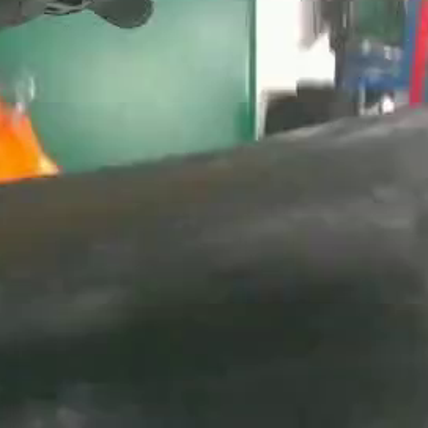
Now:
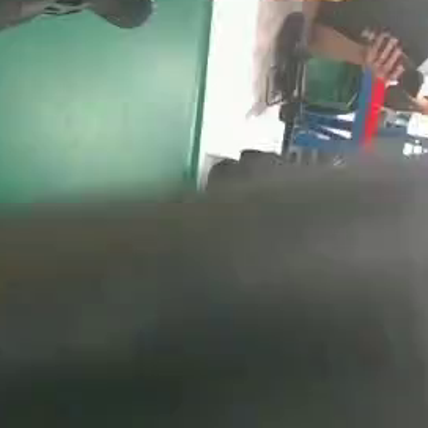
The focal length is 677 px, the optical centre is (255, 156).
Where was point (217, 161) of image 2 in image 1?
[273, 97]
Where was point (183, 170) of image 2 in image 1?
[241, 104]
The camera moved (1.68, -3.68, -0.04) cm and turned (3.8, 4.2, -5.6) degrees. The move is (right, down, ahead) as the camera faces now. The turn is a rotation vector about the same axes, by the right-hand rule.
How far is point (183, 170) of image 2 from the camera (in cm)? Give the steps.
Same point in image 1: (241, 104)
Lens distortion: small
Without the rotation = (241, 104) rotated by (-3.8, -4.2, 5.6) degrees = (194, 145)
Shift in y = 145 − 170 = -25 px
Pixels from centre = 145 − 156 = -11 px
Depth = (focal length × move down − pixels from centre × move ahead) / shift = (677 × (-3.68) − (-11) × (-0.04)) / (-25) = (-2491.36 − 0.44) / (-25) = -2491.8 / (-25) = 99.7 cm
